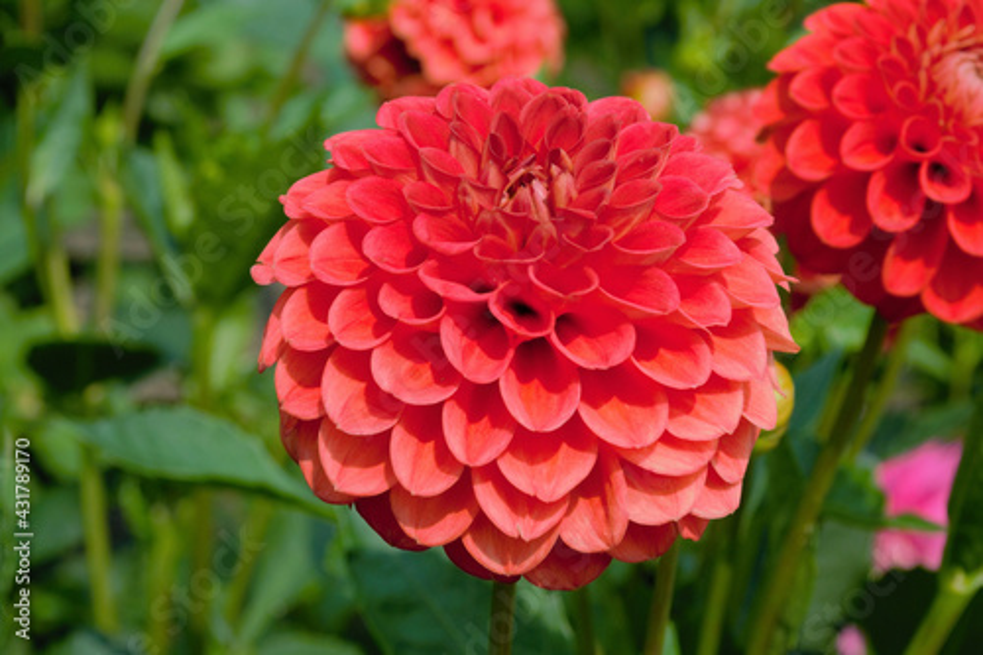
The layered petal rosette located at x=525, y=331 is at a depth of 27.0 centimetres.
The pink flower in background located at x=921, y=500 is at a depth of 48.4 centimetres.
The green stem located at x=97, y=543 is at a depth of 43.9 centimetres.
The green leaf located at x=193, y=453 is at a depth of 36.8 centimetres.
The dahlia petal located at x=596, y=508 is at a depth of 27.0 centimetres.
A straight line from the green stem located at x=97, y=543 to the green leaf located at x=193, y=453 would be 8.8 centimetres long.
